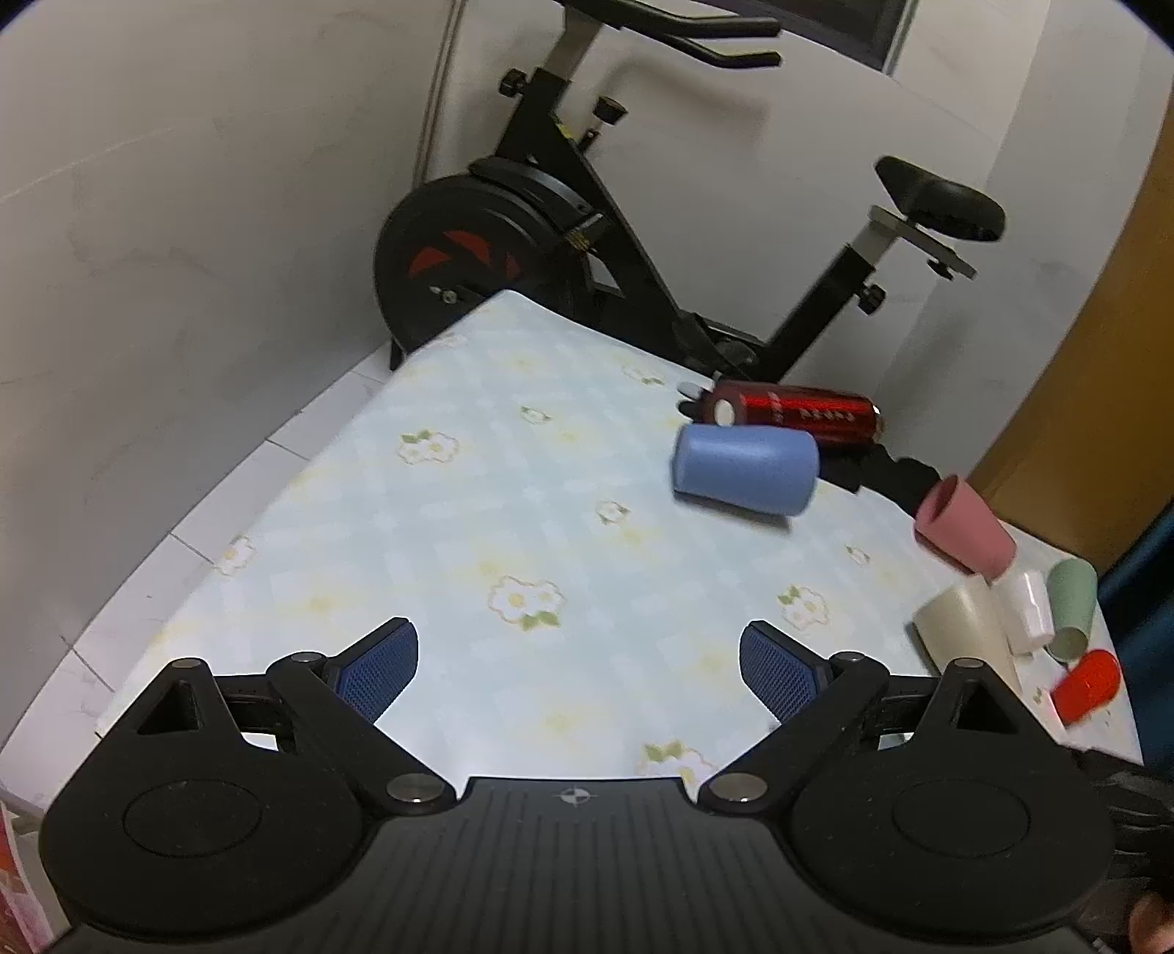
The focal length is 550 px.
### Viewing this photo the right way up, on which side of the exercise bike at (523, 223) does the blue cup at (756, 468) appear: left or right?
Right.

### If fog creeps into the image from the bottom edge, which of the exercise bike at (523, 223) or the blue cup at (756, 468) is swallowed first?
The blue cup.

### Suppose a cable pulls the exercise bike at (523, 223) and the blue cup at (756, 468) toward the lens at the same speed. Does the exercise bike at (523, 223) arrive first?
No.

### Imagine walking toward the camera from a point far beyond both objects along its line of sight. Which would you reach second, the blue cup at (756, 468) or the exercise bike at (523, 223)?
The blue cup.

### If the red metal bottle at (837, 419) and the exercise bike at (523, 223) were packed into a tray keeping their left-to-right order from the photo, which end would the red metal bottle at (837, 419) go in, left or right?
Right.

